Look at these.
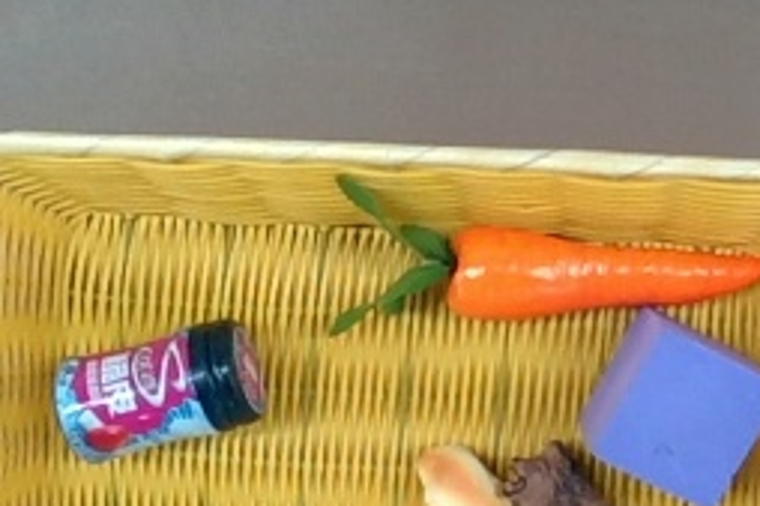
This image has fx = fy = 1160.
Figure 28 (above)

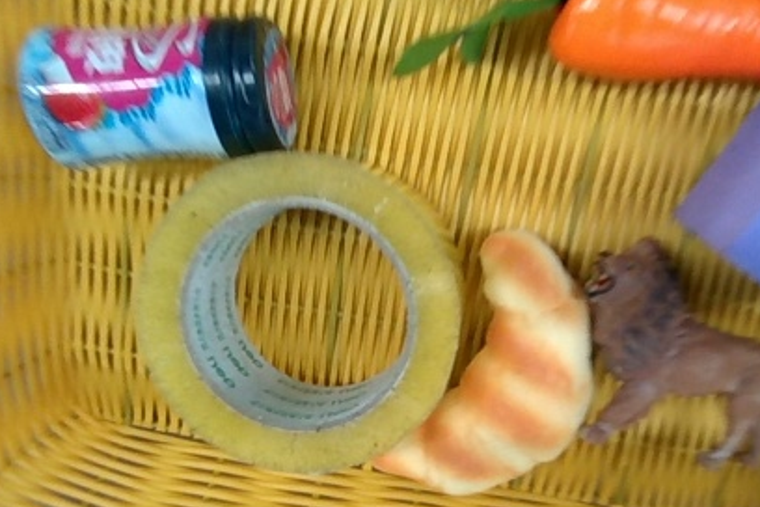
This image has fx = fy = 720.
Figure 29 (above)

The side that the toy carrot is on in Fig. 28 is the right.
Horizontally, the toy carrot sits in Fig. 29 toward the right.
